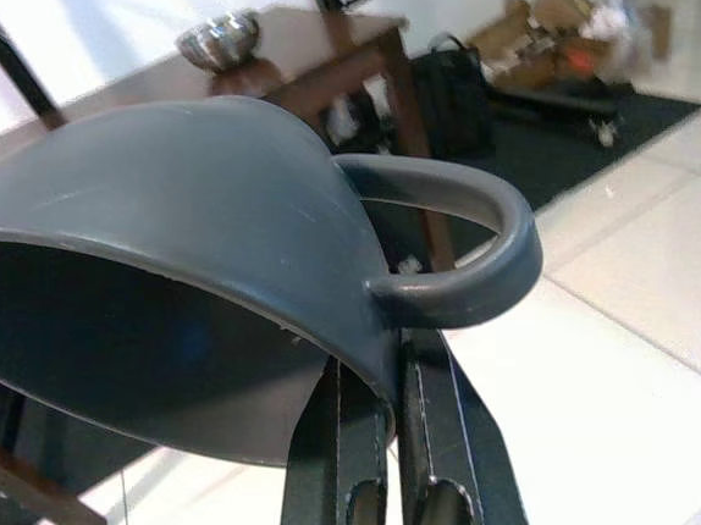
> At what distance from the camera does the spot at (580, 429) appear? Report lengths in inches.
Its depth is about 32.6 in.
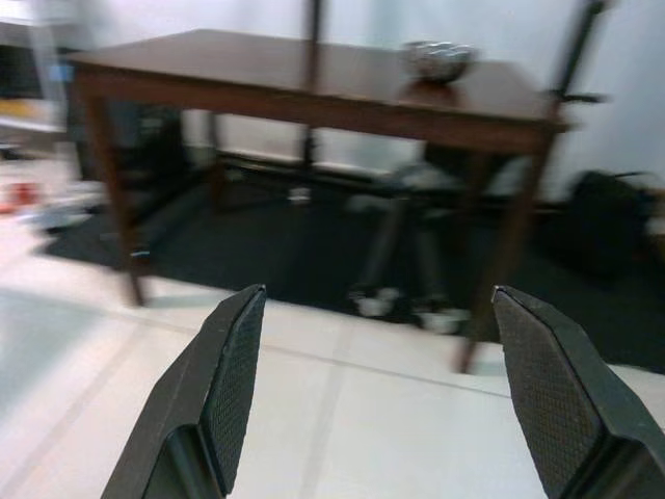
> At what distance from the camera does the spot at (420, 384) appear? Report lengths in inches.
Its depth is about 40.1 in.
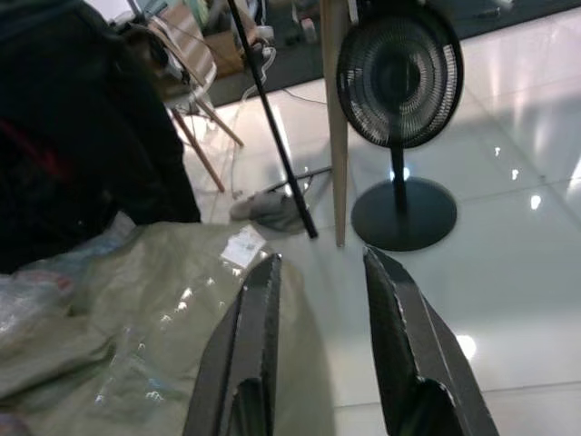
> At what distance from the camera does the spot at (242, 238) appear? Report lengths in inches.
Its depth is about 27.3 in.
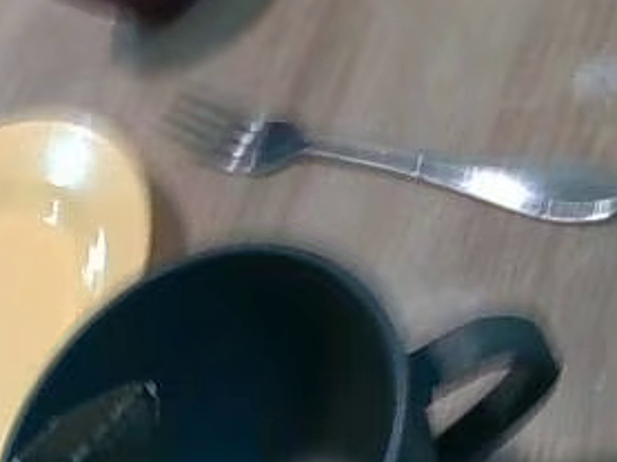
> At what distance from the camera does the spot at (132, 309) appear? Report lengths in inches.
Its depth is about 8.5 in.
